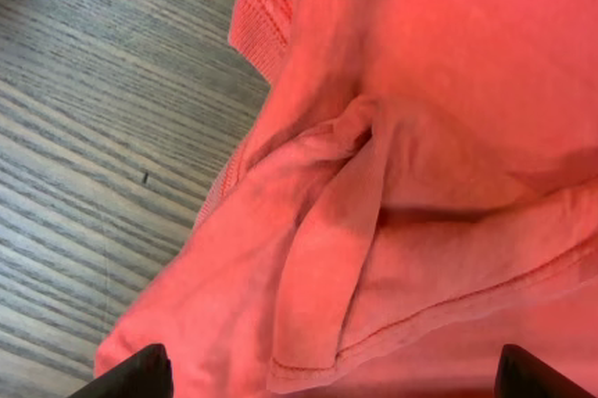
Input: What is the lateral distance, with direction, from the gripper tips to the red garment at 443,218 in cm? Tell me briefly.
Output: About 4.4 cm right.
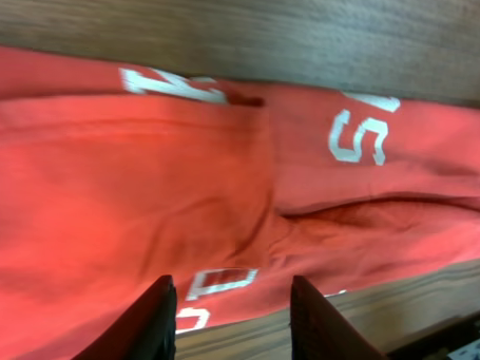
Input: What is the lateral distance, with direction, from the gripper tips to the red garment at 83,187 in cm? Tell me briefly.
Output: About 6.4 cm left.
